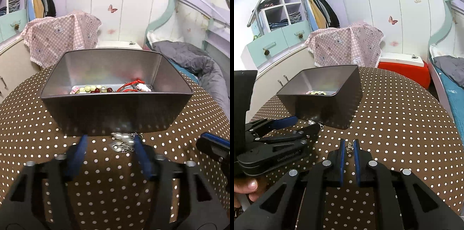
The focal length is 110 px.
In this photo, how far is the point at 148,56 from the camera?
138 millimetres

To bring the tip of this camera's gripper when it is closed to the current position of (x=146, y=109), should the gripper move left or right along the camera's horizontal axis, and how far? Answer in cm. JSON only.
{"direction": "right", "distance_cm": 3.3}

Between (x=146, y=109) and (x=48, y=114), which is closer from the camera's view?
(x=146, y=109)

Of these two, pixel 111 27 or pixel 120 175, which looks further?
pixel 111 27

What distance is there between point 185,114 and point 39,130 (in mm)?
224

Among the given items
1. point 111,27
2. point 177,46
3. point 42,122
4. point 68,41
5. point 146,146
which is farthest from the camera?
point 111,27

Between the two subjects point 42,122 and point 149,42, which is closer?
point 42,122

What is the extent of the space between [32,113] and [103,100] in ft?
0.444

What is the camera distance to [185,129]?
0.139 meters

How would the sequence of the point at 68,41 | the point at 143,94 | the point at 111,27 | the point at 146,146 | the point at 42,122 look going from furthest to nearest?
the point at 111,27, the point at 68,41, the point at 42,122, the point at 146,146, the point at 143,94

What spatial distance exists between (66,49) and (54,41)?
0.425 feet

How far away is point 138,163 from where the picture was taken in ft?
0.363

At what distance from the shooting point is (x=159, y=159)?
0.250ft

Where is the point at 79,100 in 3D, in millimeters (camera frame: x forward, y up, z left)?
(76, 11, 26)

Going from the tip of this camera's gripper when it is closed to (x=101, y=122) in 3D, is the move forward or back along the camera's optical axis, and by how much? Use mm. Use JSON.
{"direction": "back", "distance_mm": 31}

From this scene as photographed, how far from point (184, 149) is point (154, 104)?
89 mm

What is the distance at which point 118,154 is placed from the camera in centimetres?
11.6

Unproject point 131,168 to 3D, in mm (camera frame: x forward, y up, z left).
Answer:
(107, -57, -18)

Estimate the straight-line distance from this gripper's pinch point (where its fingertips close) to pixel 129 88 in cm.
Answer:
8.9

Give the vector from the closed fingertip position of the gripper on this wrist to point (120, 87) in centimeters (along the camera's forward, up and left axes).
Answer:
(3.6, 7.1, -1.4)

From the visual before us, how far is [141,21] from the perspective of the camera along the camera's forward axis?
1036 mm

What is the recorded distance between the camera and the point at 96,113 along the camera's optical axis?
0.295 feet

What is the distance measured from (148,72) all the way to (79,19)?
2.770 ft

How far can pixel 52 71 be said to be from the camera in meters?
0.091

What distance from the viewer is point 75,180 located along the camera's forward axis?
0.307 ft

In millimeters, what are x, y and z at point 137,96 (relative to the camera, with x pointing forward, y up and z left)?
(77, 14, -16)

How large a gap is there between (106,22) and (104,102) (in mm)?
1535
